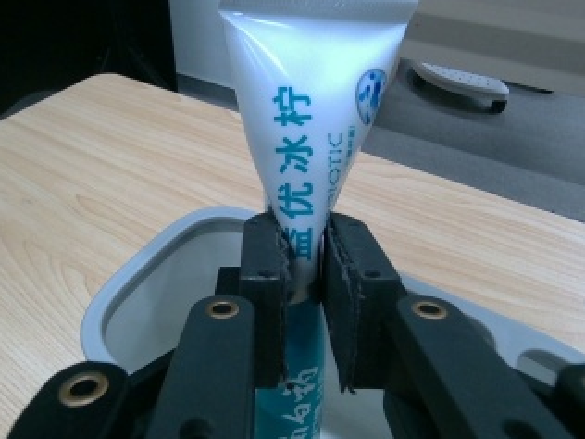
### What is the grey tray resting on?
The wood-grain table

### How far is the tube seen at (310, 117) to the surface at (547, 173) in centimeters?
Approx. 161.8 cm

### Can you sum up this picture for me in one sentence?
A black two-jawed gripper is holding a white and teal tube with Chinese lettering above a grey tray on a wooden-looking table.

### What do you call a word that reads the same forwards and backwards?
It's called a palindrome, like "level".

### please estimate depth for the tube seen at (310, 117)
Give it in centimeters.
Approx. 8.6 cm

### Can you see whether the surface at (502, 50) or the surface at (69, 36) is farther from the camera?
The surface at (69, 36)

### Estimate how far from the lens the surface at (374, 176) is. Give it in centimeters.
Approx. 36.2 cm

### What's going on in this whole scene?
A black gripper is squeezing a white and teal tube printed with Chinese characters, held upright over a light grey tray. The tray sits on a table with a pale wood-grain surface. Behind the table there is a grey floor, with a dark area at the upper left.

